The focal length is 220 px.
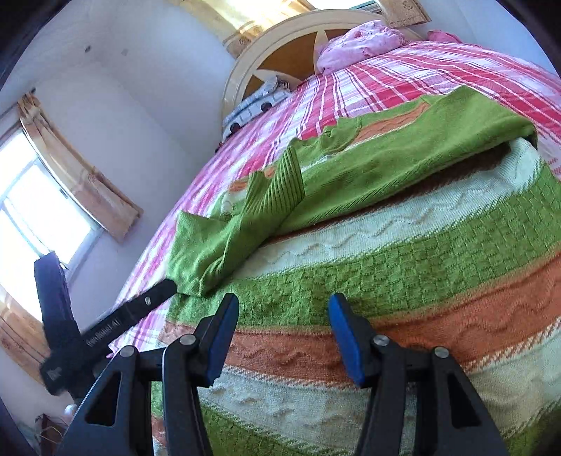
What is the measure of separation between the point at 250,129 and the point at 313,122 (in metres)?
0.681

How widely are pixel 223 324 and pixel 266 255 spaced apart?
112mm

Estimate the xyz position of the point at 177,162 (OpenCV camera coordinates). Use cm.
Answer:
(-99.5, -74.1, 177.6)

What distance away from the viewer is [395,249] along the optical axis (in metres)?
0.119

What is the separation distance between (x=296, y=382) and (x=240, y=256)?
0.464 feet

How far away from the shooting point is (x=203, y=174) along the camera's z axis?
95.2cm

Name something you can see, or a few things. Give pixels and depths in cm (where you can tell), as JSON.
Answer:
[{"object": "arched wooden headboard", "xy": [280, 39]}, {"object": "knitted sweater", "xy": [403, 267], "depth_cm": 10.8}, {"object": "red plaid bedspread", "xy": [367, 81], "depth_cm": 42.5}, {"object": "pink pillow", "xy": [360, 42]}]

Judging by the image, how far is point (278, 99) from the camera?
3.869ft

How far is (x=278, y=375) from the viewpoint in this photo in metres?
0.111

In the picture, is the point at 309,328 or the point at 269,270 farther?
the point at 269,270

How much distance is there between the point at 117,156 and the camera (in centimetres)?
130.6

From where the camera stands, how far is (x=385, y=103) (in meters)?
0.275

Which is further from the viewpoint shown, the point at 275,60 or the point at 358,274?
the point at 275,60

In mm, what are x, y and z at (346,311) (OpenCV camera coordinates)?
(30, 33, 95)

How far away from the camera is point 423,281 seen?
9.6 centimetres

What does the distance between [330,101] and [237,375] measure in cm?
59.4

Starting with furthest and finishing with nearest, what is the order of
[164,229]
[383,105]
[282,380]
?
[164,229] > [383,105] > [282,380]

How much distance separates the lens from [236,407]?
10.9 cm
